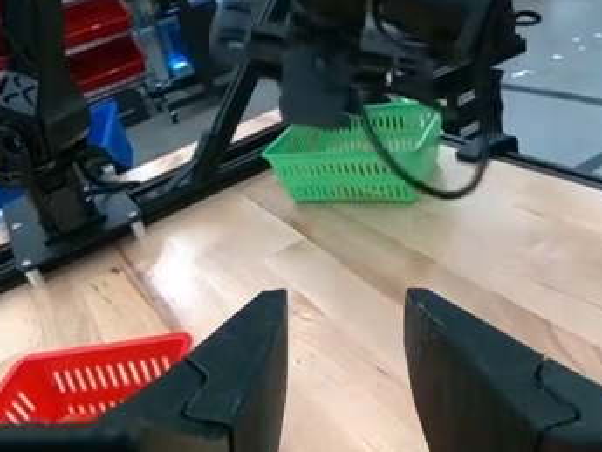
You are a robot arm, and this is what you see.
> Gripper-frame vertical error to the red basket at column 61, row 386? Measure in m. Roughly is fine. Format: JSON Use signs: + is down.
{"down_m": 0.15}
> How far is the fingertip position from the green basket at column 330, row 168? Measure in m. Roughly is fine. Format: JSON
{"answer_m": 0.40}
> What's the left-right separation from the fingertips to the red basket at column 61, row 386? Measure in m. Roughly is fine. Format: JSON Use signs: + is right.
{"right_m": -0.15}
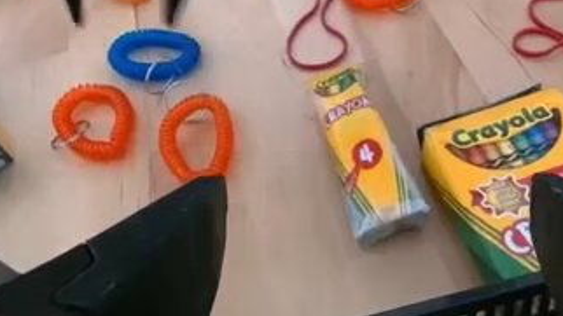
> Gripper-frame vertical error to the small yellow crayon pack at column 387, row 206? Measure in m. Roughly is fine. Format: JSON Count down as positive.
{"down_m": 0.07}
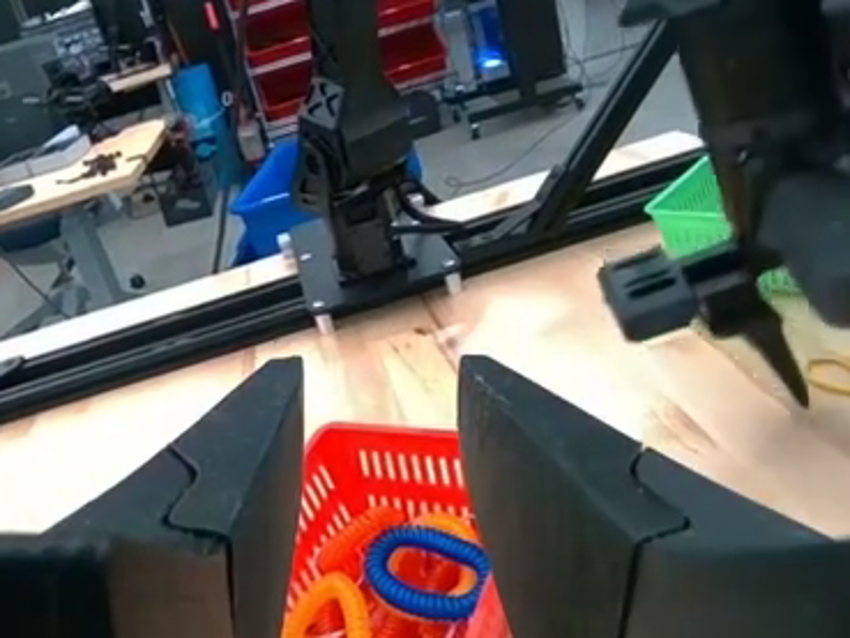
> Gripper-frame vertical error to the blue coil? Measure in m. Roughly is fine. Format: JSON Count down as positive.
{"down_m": 0.17}
